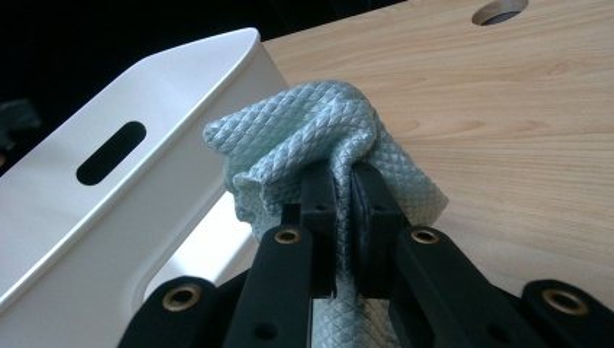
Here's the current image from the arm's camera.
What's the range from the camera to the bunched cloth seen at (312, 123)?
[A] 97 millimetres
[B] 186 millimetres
[A] 97 millimetres
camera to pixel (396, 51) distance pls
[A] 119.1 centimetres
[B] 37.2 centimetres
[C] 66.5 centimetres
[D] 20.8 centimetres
[B] 37.2 centimetres
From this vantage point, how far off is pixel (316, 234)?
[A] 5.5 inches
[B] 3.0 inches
[B] 3.0 inches
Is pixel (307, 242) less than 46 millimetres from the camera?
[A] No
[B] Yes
[A] No
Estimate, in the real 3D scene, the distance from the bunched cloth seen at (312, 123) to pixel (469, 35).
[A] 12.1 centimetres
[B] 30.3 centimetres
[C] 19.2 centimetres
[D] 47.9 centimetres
[B] 30.3 centimetres
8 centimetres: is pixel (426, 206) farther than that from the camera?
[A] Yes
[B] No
[A] Yes
